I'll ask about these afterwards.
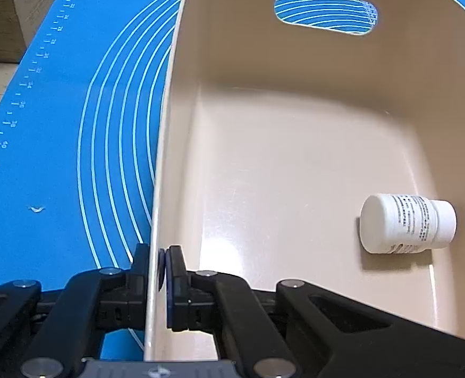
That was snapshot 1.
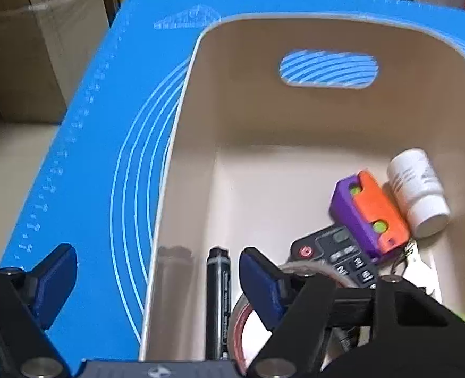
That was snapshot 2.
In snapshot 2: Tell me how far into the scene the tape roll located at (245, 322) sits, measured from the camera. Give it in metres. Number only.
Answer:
0.246
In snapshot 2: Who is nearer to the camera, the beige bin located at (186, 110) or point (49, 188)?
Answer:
beige bin located at (186, 110)
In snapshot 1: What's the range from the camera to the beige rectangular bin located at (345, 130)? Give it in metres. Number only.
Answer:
0.308
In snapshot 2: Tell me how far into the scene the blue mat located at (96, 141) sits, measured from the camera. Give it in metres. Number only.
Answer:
0.350
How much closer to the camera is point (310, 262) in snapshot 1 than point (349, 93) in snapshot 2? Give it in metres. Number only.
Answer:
0.065
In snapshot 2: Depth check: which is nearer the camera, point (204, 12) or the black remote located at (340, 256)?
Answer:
black remote located at (340, 256)
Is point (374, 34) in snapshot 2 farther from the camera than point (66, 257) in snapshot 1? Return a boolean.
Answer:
true
